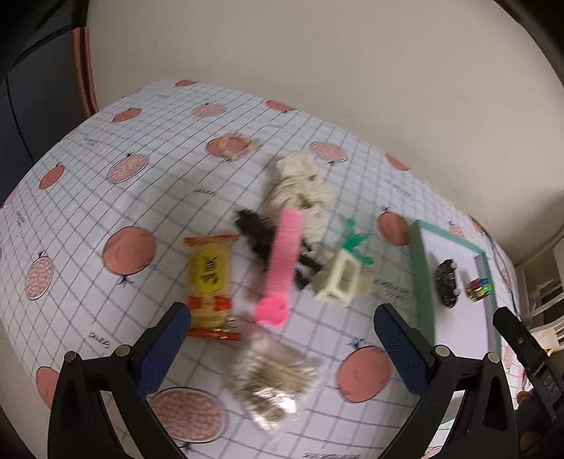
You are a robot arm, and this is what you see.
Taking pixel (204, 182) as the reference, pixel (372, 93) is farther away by 99 millimeters.
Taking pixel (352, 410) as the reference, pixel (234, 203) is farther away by 97 millimeters.
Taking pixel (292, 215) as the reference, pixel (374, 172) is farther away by 165 millimeters.
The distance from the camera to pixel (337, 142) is 388 millimeters.
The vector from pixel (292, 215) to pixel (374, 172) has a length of 256 millimeters.
